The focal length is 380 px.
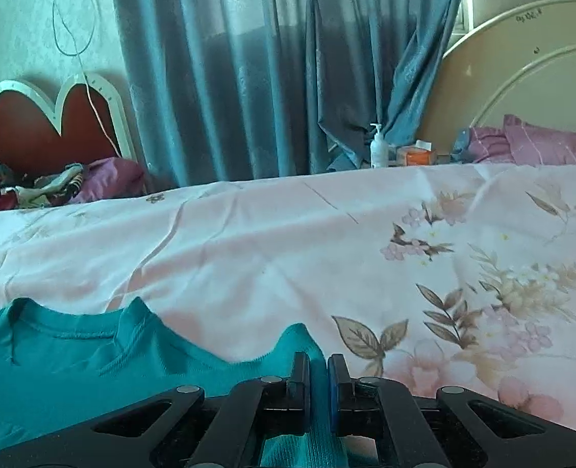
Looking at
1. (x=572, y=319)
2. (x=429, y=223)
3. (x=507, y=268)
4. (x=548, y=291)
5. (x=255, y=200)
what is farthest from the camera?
(x=255, y=200)

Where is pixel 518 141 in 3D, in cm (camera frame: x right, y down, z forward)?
(82.7, -36.0, 117.2)

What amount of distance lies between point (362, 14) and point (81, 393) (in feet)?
4.530

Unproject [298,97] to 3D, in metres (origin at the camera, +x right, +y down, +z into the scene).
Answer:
(0.031, -0.509, 1.345)

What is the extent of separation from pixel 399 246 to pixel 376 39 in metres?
1.180

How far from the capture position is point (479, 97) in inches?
48.45

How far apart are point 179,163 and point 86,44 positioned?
76.3cm

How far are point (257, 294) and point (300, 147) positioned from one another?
1.230 meters

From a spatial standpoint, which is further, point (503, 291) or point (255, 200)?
point (255, 200)

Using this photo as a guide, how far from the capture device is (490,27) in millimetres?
1093

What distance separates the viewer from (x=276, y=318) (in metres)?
0.244

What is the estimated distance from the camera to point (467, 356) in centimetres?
18.7

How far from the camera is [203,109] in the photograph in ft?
4.661

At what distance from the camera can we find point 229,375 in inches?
7.19

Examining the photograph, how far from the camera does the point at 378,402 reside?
0.084 metres

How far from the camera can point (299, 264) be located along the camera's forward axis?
0.943 ft

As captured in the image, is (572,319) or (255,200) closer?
(572,319)
